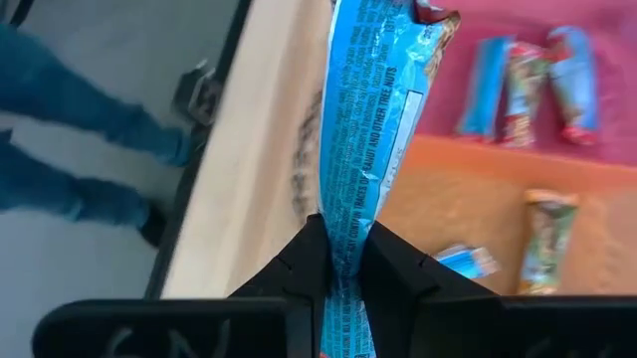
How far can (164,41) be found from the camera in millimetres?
1471

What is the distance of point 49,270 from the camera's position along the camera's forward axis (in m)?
1.301

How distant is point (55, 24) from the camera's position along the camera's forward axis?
5.215 feet

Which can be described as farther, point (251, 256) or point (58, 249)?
point (58, 249)

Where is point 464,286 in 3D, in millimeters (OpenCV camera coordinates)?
(29, 21, 62)

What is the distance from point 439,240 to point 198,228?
0.257 m

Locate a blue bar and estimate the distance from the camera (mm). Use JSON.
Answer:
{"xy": [370, 129], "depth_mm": 78}

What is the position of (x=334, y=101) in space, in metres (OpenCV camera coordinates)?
(0.004, -0.018, 0.078)

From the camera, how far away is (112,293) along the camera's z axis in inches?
49.03

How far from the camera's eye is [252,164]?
1.224 feet

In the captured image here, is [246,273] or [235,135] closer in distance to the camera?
[246,273]

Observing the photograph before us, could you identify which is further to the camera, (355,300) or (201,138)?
(201,138)

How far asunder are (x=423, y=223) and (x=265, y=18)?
1.059 feet

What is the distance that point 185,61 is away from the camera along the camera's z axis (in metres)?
1.426

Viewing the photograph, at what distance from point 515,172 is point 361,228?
274mm

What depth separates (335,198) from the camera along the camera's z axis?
3.31 inches

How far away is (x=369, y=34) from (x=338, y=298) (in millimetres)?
69

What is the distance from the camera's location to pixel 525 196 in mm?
316
